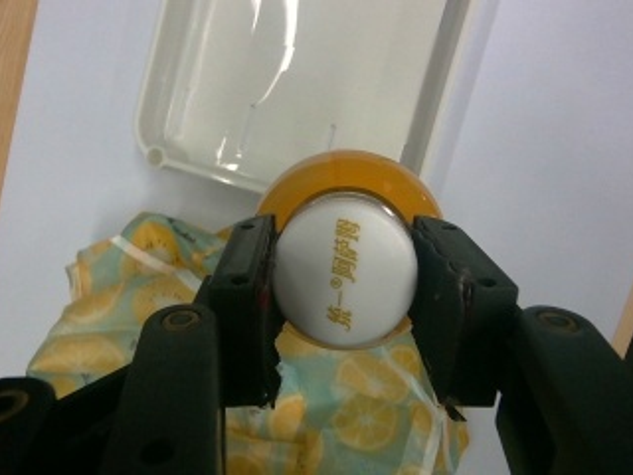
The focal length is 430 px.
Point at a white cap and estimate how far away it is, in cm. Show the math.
Location: (347, 264)
Endpoints: (345, 194), (345, 347)
Size in the image = 347 − 194 = 153 px
Real size ≈ 3.4 cm
Distance from the camera = focal length × real size / size in the image = 430 × 3.4 / 153 = 9.6 cm
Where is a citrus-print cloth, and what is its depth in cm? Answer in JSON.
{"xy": [355, 420], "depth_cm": 30.3}
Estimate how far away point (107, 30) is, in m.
0.34
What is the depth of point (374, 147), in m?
0.31
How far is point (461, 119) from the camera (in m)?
0.30
